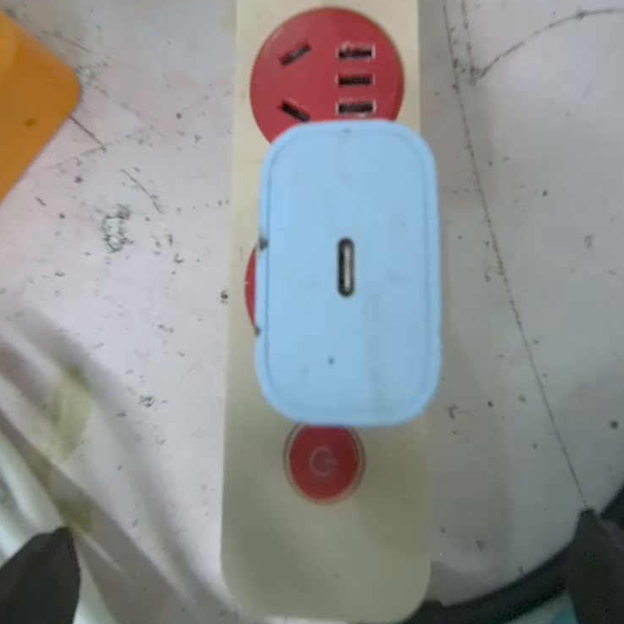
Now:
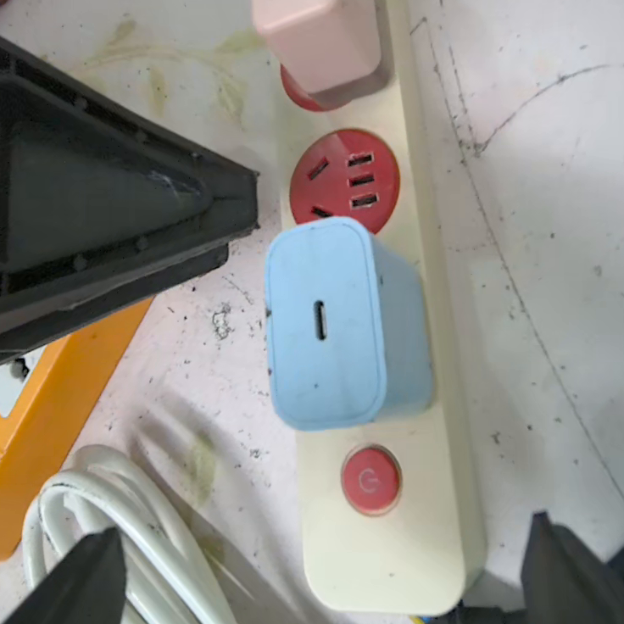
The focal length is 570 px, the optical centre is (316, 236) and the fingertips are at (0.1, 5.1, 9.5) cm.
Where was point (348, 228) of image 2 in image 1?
[404, 143]
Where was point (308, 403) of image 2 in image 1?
[316, 383]
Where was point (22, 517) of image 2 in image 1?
out of view
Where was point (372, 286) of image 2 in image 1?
[432, 232]
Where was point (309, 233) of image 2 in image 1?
[337, 140]
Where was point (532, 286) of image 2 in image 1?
[514, 247]
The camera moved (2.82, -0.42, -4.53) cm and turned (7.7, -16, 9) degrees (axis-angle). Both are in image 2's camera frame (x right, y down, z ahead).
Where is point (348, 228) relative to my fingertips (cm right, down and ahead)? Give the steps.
Match in image 1: (404, 143)
Lens distortion: small
Corrected for the turn = (404, 143) rotated by (-7.7, 16, -9) degrees = (565, 190)
Disparity in x = 565 - 348 = 217 px
Pixels from centre = 565 - 316 = 249 px
Depth = (focal length × move right - pixels from centre × move ahead) / disparity = (570 × 2.82 - 249 × (-4.53)) / 217 = (1607.4 - (-1127.97)) / 217 = 2735.37 / 217 = 12.6 cm
Right of the camera = (x - centre x) × depth / focal length = (348 - 316) × 12.6 / 570 = 0.7 cm
Down from the camera = (y - centre y) × depth / focal length = (228 - 236) × 12.6 / 570 = -0.2 cm
From the fingertips = (right, down, depth) - fingertips = (0.7, -0.2, 12.6) - (0.1, 5.1, 9.5) = (0.6, -5.3, 3.1) cm
Between the fingers? no
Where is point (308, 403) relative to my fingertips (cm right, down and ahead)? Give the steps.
Match in image 1: (316, 383)
Lens distortion: small
Corrected for the turn = (316, 383) rotated by (-7.7, 16, -9) degrees = (515, 462)
Disparity in x = 515 - 308 = 207 px
Pixels from centre = 515 - 316 = 199 px
Depth = (focal length × move right - pixels from centre × move ahead) / disparity = (570 × 2.82 - 199 × (-4.53)) / 207 = (1607.4 - (-901.47)) / 207 = 2508.87 / 207 = 12.1 cm
Right of the camera ≈ -0.2 cm
Down from the camera ≈ 3.3 cm
From the fingertips = (right, down, depth) - fingertips = (-0.2, 3.3, 12.1) - (0.1, 5.1, 9.5) = (-0.3, -1.8, 2.6) cm
Between the fingers? no
